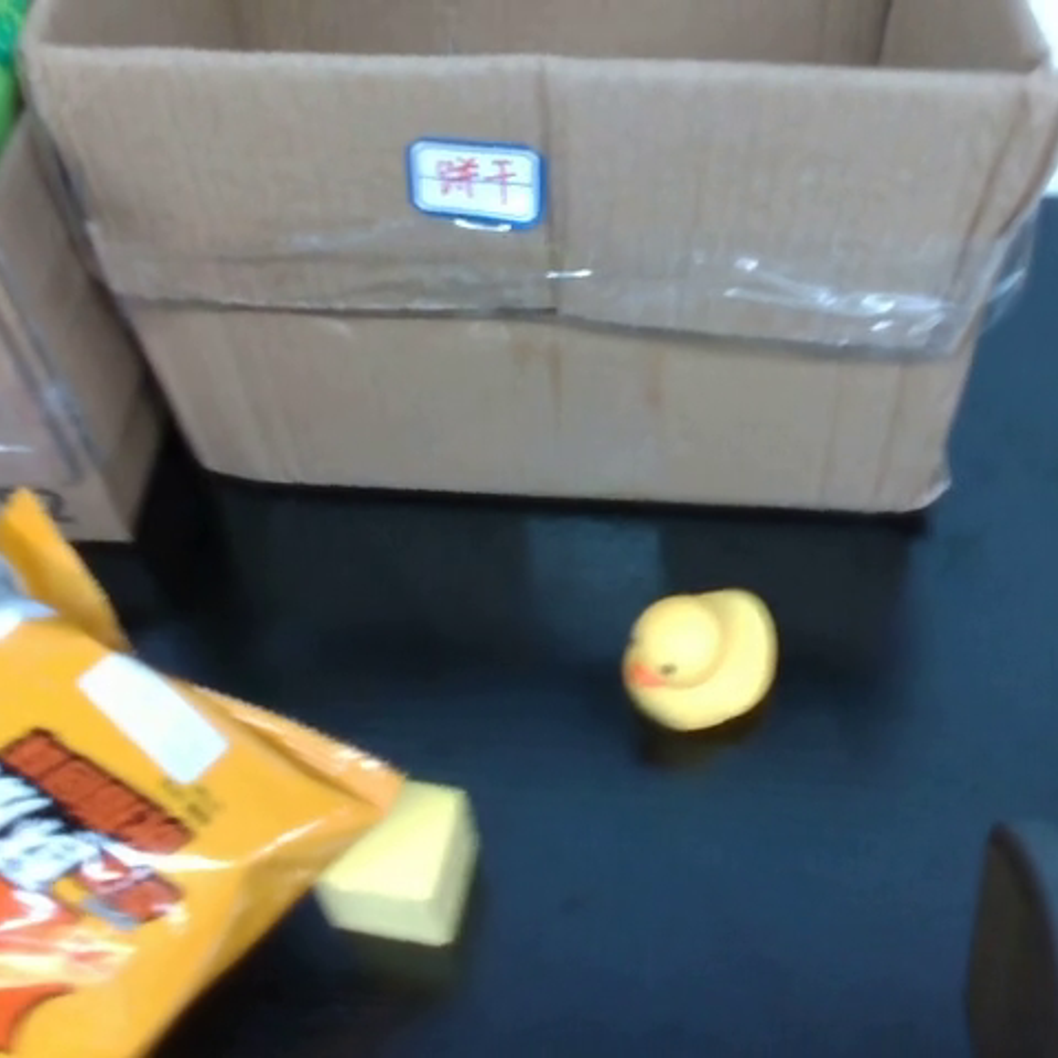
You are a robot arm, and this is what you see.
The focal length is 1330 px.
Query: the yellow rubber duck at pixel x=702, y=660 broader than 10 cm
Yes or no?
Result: No
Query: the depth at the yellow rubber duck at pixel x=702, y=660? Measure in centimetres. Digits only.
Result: 42.1
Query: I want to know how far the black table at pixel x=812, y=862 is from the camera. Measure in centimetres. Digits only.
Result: 41.1
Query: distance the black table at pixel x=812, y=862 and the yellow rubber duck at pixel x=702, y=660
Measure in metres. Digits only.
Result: 0.070
